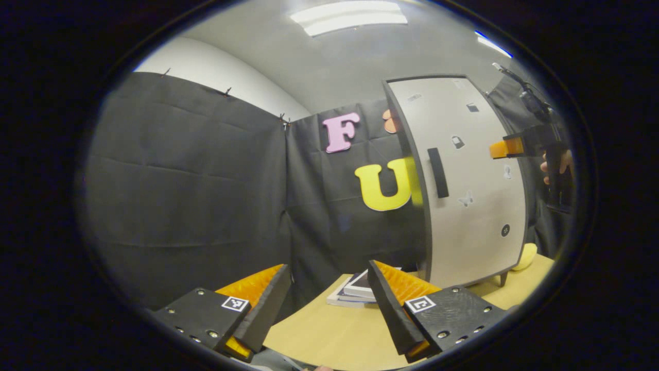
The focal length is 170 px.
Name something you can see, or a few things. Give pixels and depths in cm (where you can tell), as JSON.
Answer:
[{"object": "cabinet", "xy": [463, 180], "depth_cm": 34.8}, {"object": "wooden table", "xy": [329, 335]}]

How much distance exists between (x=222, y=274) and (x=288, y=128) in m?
1.410

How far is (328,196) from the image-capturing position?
112.9 centimetres

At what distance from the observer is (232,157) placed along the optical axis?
888mm

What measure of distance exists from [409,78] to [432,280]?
32.96 inches

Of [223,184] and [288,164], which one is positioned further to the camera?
[288,164]

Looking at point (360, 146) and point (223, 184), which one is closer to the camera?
point (223, 184)

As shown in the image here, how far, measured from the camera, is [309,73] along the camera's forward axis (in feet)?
6.333

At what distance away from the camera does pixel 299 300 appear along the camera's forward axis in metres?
1.016

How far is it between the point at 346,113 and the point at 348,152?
440 mm

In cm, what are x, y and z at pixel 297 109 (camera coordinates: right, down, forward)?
(-52.3, -151.6, 249.7)

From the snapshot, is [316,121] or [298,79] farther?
[298,79]

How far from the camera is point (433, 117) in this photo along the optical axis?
0.407m

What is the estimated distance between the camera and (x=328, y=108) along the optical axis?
9.563 ft

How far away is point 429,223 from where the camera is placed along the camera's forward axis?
39.7cm

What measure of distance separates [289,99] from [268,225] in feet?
7.755

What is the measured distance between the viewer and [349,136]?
3.871 feet

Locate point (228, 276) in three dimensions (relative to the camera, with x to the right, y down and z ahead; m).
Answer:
(-0.542, 0.546, 0.648)
